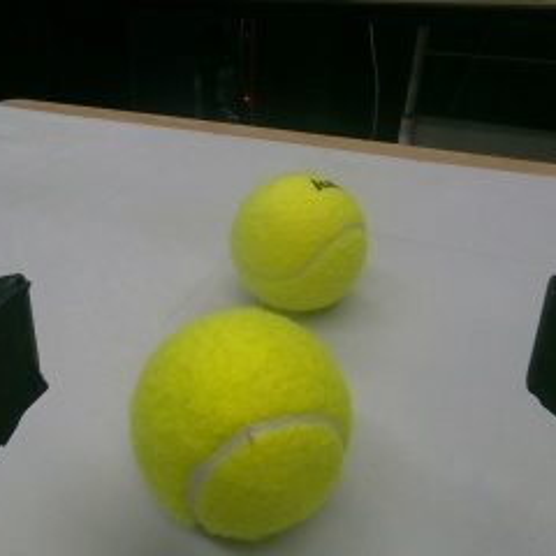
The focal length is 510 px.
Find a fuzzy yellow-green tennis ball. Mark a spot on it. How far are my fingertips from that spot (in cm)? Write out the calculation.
Where the fingertips would meet: pixel (279, 307), depth ~ 11.2 cm
Fuzzy yellow-green tennis ball: pixel (242, 397), depth ~ 12.5 cm
Forward = object depth - fingertip depth = 12.5 - 11.2 = 1.3 cm
Right of the fingertips ~ -0.8 cm
Down from the fingertips ~ 2.3 cm
Straight-line distance = sqrt(forward**2 + right**2 + down**2) = sqrt(1.3**2 + (-0.8)**2 + 2.3**2) = 2.8 cm
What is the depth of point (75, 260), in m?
0.30
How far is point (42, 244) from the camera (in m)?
0.32
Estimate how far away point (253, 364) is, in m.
0.13
